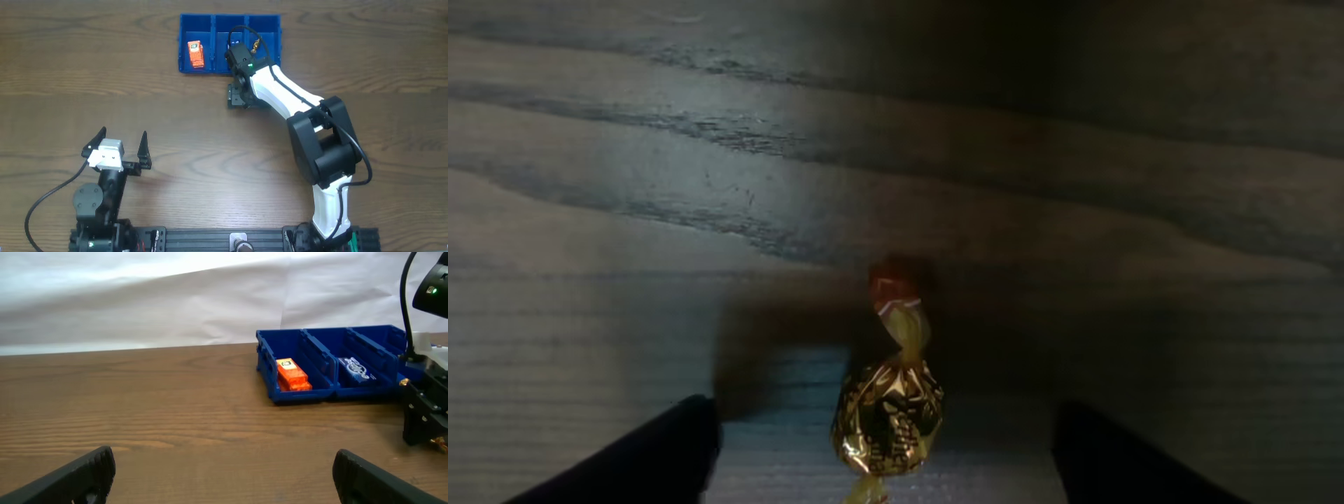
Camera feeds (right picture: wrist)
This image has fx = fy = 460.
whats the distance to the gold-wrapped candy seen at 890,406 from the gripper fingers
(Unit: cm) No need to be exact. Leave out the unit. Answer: 1
